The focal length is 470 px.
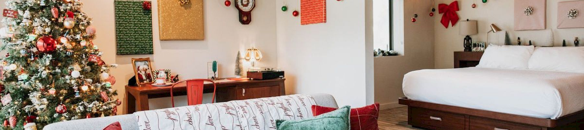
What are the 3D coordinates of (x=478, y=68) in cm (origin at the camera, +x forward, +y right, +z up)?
(560, 224, -4)

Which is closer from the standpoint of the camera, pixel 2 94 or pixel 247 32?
pixel 2 94

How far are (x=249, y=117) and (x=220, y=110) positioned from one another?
0.55 feet

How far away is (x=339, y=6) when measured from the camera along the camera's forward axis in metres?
5.15

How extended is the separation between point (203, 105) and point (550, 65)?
13.3 ft

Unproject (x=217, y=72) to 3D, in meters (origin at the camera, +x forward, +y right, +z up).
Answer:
(5.72, -0.91, -0.10)

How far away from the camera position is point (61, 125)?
222cm

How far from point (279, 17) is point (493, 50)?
8.92 ft

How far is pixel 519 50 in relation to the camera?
5496 millimetres

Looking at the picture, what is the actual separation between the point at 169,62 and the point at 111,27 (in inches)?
29.4

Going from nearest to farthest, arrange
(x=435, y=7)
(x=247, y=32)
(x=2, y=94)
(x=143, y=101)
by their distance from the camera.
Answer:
(x=2, y=94)
(x=143, y=101)
(x=247, y=32)
(x=435, y=7)

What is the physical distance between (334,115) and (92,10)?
3472mm

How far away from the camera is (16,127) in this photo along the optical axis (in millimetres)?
3723

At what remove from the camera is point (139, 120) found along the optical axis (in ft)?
7.72

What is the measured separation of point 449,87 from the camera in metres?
4.61

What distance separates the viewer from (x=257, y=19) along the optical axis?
6043 mm

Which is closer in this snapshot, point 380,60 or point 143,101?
point 143,101

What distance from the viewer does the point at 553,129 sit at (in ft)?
13.0

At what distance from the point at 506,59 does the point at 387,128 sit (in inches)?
66.2

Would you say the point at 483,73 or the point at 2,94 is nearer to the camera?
the point at 2,94

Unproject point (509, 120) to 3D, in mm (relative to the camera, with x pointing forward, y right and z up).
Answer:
(4137, 1930, -491)

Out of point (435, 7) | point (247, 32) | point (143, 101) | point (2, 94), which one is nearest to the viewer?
point (2, 94)

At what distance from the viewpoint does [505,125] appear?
4242 millimetres
